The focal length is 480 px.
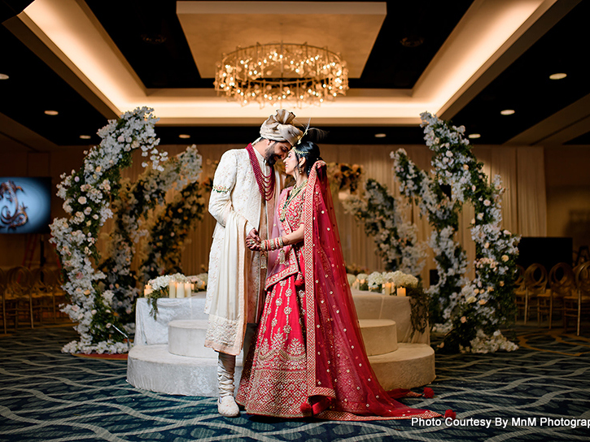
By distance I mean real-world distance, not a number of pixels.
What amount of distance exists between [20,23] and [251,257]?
4196mm

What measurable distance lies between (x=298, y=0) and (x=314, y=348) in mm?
4713

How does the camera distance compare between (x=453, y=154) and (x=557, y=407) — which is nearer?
(x=557, y=407)

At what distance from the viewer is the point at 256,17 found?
6094 millimetres

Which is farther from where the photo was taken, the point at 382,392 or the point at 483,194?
the point at 483,194

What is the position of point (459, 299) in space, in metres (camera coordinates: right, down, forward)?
(2.05, 0.98, 5.97)

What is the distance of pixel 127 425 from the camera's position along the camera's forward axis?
2.85 metres

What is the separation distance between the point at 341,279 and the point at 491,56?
495cm

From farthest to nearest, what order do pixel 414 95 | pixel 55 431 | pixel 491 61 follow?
pixel 414 95 > pixel 491 61 > pixel 55 431

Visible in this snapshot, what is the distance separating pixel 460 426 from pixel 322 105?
7641 mm

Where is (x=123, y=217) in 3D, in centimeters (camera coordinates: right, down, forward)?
(-228, -5, 632)

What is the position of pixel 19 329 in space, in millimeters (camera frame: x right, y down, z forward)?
(-4230, 1671, 7296)

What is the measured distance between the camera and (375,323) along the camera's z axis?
4.07 metres

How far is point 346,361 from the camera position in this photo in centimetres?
295

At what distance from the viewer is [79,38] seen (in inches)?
256

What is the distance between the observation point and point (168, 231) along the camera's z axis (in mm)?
6930

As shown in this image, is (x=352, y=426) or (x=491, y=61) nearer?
(x=352, y=426)

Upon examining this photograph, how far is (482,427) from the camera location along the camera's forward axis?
278 centimetres

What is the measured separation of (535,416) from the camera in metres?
2.98

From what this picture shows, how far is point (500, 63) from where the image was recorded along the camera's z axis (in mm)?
6442

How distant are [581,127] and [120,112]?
885cm

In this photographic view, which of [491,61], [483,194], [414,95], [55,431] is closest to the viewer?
[55,431]

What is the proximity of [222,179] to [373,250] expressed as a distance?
27.4 feet
